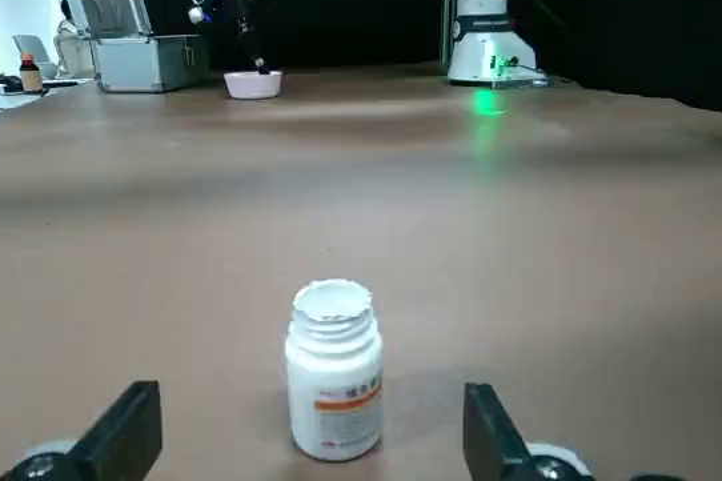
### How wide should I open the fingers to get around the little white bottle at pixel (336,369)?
3.3 cm

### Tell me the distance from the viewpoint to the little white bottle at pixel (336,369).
16.5 cm

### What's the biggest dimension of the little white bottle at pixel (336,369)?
6.3 cm

